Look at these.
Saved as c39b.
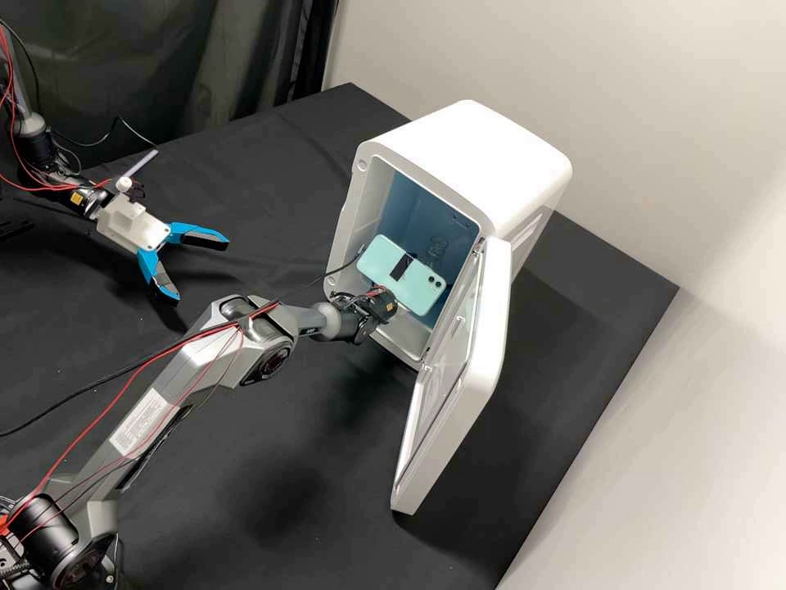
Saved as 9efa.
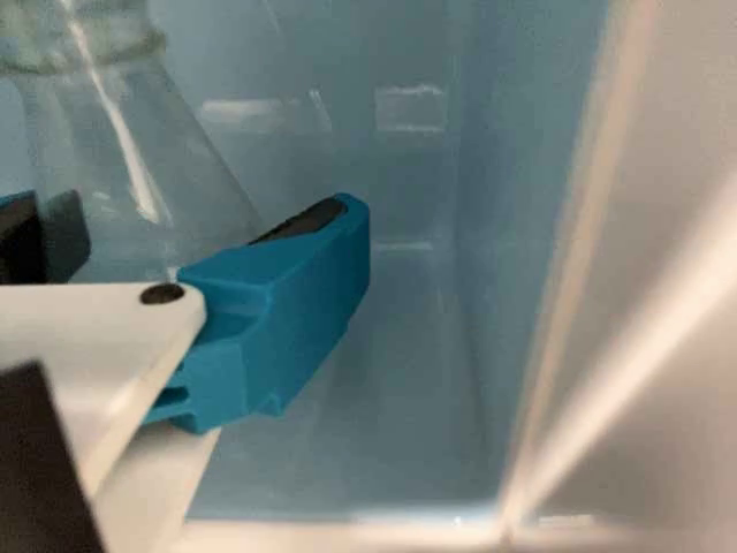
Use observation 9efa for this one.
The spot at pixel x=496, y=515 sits 13.7 centimetres from the camera.
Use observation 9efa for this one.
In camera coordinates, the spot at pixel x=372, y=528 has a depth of 13.8 centimetres.
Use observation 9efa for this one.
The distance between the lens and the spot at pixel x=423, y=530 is 13.7 centimetres.
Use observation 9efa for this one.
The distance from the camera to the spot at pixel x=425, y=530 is 13.7 centimetres.
